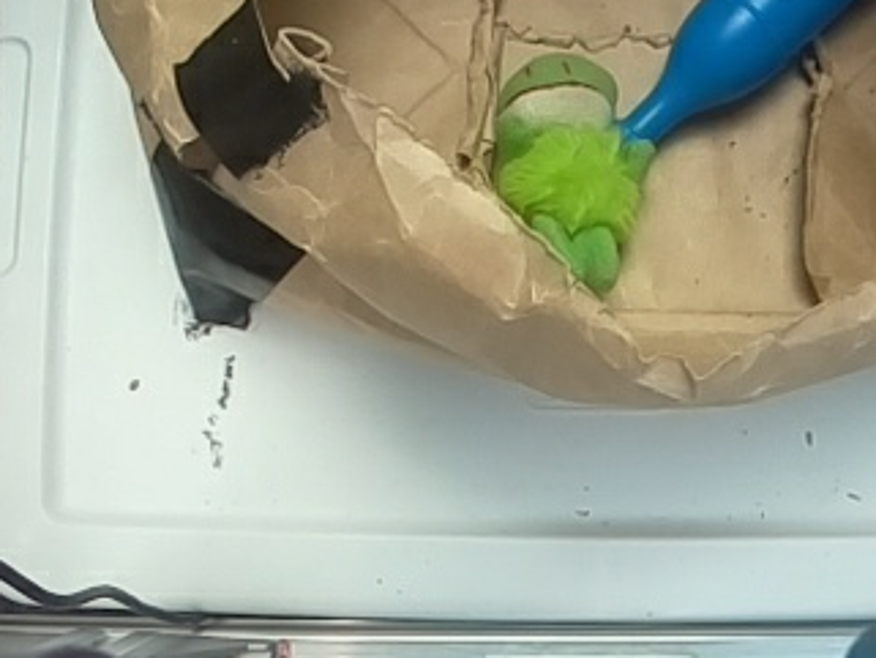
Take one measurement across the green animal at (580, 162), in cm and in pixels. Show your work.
Physical size ≈ 5.6 cm
Opposite edges: (506, 85), (635, 219)
Size in pixels = √((635 − 506)² + (219 − 85)²) = 186 px
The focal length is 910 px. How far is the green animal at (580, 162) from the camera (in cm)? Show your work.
Depth = focal length × physical size ÷ size in pixels = 910 × 5.6 ÷ 186 = 27.4 cm
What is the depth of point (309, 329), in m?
0.297
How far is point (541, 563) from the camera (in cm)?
28.8
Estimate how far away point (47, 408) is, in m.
0.296
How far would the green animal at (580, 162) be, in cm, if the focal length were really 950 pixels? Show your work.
Depth = focal length × physical size ÷ size in pixels = 950 × 5.6 ÷ 186 = 28.6 cm
